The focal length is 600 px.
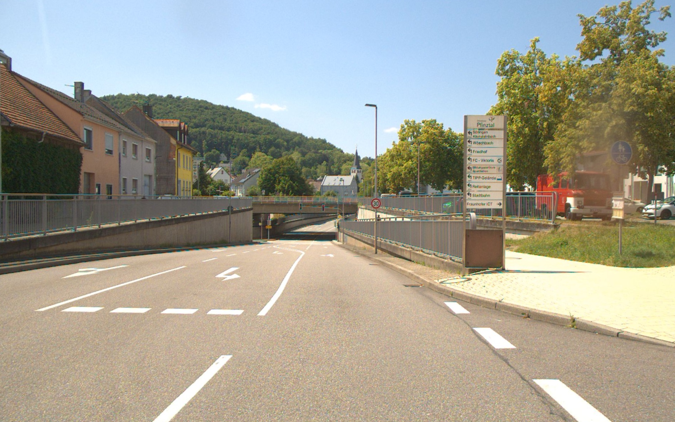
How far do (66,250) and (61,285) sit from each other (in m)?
9.10

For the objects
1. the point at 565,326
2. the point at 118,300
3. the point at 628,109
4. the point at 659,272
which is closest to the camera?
the point at 565,326

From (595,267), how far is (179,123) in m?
66.4

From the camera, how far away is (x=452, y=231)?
17438 mm

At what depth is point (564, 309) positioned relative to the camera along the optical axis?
30.5 feet

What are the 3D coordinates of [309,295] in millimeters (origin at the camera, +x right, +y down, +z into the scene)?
(-553, 1634, 12222)

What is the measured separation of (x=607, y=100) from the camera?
24302 mm

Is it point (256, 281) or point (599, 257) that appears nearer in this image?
point (256, 281)

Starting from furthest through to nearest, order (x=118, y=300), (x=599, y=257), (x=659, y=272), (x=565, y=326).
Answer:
(x=599, y=257) > (x=659, y=272) > (x=118, y=300) > (x=565, y=326)

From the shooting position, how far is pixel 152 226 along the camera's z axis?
32420 mm

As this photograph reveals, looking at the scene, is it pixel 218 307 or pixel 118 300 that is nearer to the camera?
pixel 218 307

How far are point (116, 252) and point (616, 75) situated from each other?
21939mm

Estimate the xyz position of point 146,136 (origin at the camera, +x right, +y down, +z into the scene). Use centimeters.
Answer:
(-1888, -709, 6036)

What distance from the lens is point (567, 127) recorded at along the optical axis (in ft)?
81.0

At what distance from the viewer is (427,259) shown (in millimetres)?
20316

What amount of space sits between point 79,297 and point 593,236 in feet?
55.1

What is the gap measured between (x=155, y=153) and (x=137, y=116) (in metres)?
12.8

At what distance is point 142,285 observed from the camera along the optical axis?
536 inches

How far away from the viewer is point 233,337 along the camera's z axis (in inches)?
301

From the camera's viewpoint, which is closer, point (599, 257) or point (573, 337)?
point (573, 337)

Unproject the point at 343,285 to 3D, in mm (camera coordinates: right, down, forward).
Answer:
(133, 1704, 14584)

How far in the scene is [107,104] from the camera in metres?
61.1

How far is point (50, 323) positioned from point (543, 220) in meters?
24.3
